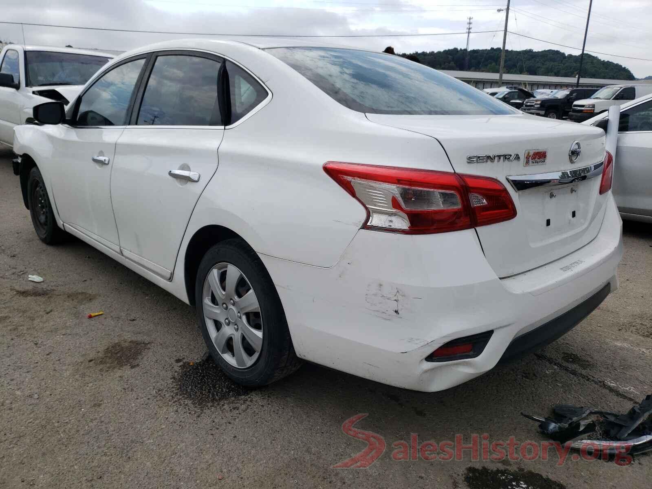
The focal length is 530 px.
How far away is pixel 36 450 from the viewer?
2.23 meters

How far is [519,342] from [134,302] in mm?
2704

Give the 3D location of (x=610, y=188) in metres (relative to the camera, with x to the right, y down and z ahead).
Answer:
(1.50, -0.30, 2.80)

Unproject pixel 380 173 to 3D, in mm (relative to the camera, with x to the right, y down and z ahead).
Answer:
(196, -254, 1904)

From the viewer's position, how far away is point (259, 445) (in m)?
2.29

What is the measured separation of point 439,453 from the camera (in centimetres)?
226

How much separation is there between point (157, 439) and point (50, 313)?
66.9 inches

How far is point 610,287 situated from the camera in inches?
104

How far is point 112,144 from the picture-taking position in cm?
336

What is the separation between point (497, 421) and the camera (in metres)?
2.48

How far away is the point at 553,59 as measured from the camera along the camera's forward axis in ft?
257

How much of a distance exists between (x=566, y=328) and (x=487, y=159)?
892 millimetres

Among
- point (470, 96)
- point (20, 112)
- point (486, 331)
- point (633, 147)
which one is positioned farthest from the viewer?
point (20, 112)

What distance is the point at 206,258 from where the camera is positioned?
2666 millimetres

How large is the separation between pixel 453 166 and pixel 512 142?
1.05 feet

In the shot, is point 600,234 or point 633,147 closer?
point 600,234

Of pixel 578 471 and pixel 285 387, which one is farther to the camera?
pixel 285 387

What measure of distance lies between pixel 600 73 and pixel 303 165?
88.3 metres

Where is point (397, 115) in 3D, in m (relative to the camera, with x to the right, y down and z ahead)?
(0.30, -0.55, 2.25)

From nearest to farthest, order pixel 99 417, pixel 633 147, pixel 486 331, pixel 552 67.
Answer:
pixel 486 331
pixel 99 417
pixel 633 147
pixel 552 67

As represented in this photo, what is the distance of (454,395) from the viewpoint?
2.70 m

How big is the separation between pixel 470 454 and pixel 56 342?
2.40m

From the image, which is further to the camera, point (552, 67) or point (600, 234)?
point (552, 67)
